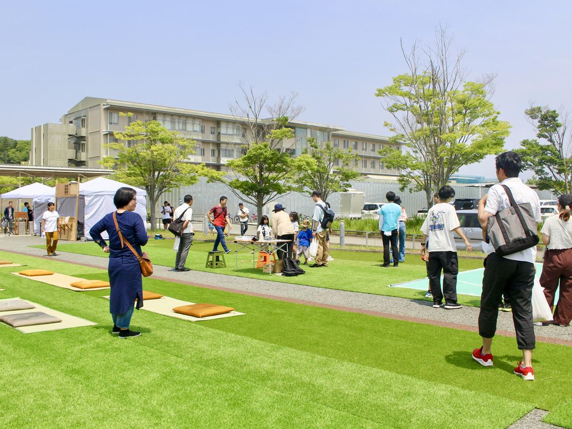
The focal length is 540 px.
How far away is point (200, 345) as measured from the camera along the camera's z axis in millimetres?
6022

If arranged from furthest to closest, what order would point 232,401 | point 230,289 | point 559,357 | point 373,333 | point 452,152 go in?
point 452,152 → point 230,289 → point 373,333 → point 559,357 → point 232,401

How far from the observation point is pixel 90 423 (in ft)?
12.7

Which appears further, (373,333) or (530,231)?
(373,333)

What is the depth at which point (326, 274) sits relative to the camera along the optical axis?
1241 cm

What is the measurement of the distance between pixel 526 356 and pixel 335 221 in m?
26.4

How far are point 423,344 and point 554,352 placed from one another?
1.38 meters

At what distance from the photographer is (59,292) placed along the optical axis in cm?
966

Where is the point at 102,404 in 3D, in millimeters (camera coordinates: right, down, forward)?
(-1437, 1490, 4215)

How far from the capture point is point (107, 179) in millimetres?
25638

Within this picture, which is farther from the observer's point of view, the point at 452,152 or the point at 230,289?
the point at 452,152

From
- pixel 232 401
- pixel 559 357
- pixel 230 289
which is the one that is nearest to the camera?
pixel 232 401

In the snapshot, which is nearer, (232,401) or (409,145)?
(232,401)

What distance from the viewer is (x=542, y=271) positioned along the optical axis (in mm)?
7144

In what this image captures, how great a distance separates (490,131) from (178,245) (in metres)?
18.0

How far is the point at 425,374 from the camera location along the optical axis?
16.4ft

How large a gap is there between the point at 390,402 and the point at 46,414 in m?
2.63

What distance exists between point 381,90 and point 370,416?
24.2m

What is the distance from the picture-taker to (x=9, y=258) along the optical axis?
52.9 feet

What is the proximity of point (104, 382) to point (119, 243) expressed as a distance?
1.88 meters

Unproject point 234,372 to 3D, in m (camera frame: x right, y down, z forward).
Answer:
(-0.49, 1.48, 5.04)

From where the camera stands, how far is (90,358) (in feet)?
17.9

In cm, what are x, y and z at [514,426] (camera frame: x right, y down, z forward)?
(162, 151, 379)
